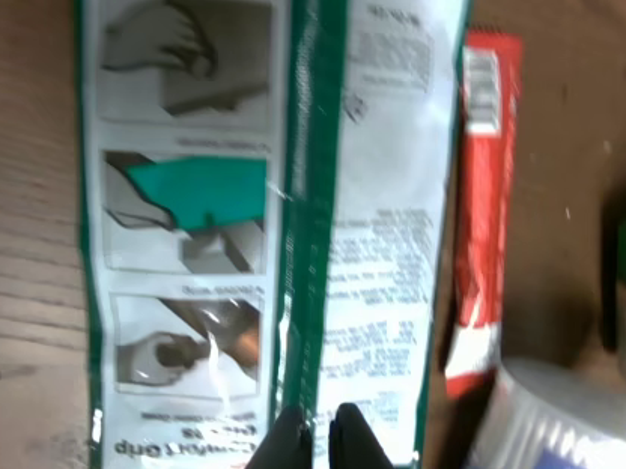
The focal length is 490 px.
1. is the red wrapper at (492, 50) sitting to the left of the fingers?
no
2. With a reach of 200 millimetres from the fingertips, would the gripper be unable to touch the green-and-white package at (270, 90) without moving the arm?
no
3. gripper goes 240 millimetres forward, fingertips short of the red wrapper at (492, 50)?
no
